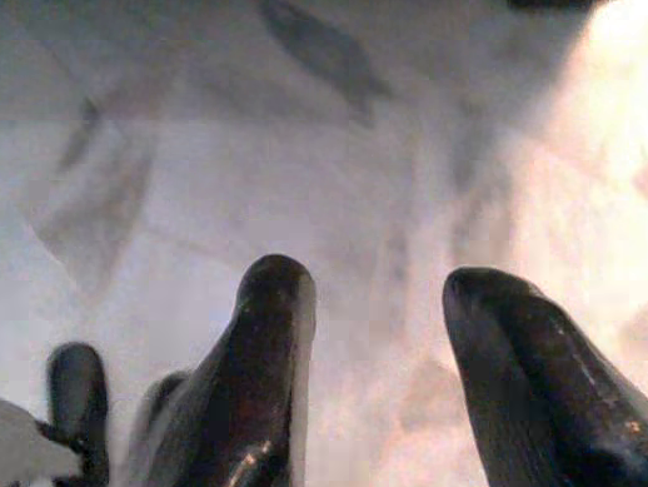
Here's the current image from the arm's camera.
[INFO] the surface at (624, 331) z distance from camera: 0.68 m
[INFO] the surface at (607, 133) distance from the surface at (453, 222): 0.25 m
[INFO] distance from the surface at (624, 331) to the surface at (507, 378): 0.72 m
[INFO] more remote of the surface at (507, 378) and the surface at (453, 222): The surface at (453, 222)
